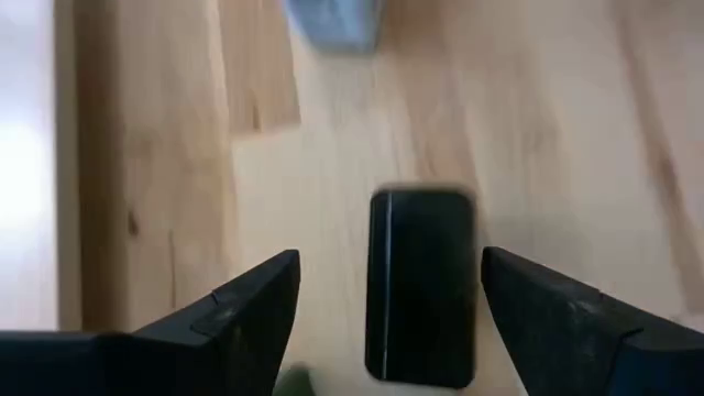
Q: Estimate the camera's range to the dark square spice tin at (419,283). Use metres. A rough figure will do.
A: 0.11 metres
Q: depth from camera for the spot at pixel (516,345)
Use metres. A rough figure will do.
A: 0.09 metres
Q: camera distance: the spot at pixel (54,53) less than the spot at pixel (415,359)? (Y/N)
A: N
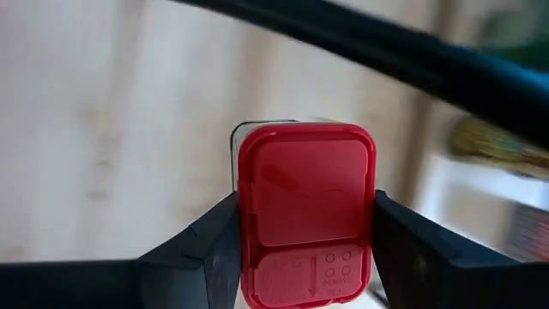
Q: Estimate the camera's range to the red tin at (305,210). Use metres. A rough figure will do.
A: 0.09 metres
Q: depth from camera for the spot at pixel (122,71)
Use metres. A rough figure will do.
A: 0.22 metres
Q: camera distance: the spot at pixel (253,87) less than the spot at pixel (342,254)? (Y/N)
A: N
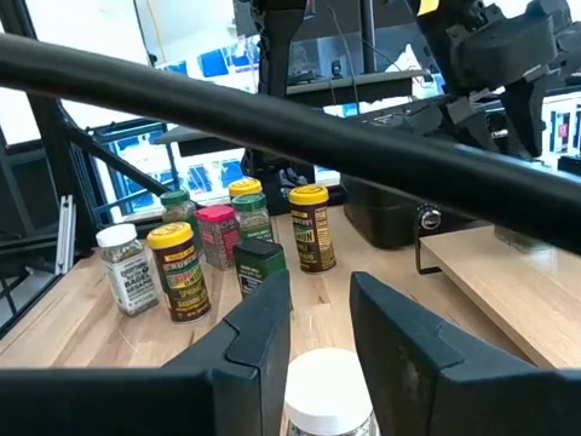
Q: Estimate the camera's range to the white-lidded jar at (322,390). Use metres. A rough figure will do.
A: 0.18 metres
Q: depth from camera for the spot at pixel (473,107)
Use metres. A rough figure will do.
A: 0.36 metres
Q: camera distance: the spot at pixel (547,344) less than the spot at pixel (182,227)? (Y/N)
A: Y
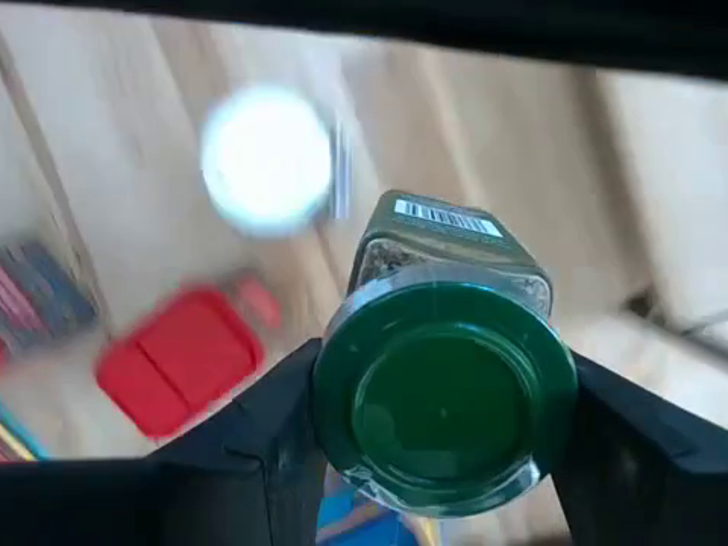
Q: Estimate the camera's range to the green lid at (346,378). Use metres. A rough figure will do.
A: 0.08 metres
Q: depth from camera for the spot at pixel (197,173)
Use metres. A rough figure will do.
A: 0.28 metres
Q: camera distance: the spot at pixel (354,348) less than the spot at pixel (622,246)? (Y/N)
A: Y
